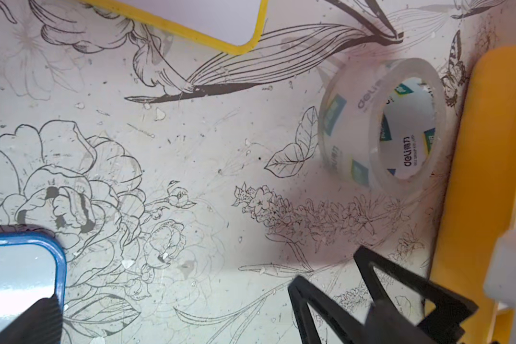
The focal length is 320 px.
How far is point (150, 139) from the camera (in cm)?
20.7
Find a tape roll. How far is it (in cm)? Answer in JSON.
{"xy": [381, 110], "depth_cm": 23.6}
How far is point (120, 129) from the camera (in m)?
0.198
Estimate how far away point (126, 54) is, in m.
0.195
